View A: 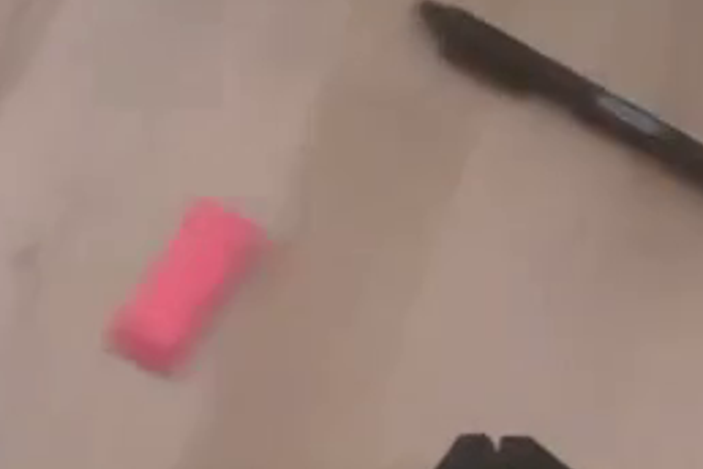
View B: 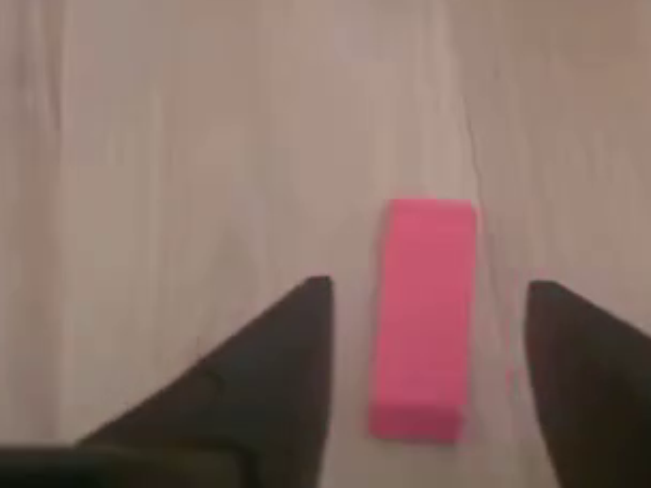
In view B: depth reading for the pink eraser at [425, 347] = 14.1cm
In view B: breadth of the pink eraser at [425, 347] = 1.9cm
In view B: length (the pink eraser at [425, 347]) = 5.1cm
